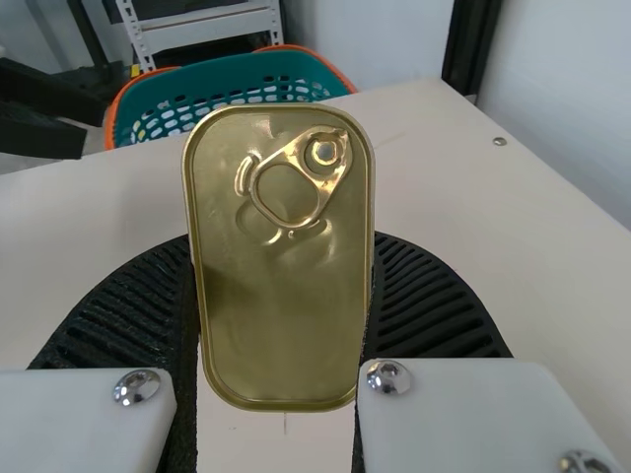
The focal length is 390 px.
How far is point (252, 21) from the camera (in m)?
1.066
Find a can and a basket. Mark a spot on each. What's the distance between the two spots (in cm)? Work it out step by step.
Can: at (279, 182), depth: about 10.2 cm
Basket: at (159, 105), depth: about 68.1 cm
Offset in the image plane: about 34.5 cm
Depth offset = 68.1 - 10.2 = 57.9 cm
Straight-line distance = sqrt(offset in the image plane^2 + depth offset^2) = sqrt(34.5^2 + 57.9^2) = 67.4 cm
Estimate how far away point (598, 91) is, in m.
0.373
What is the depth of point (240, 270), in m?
0.106
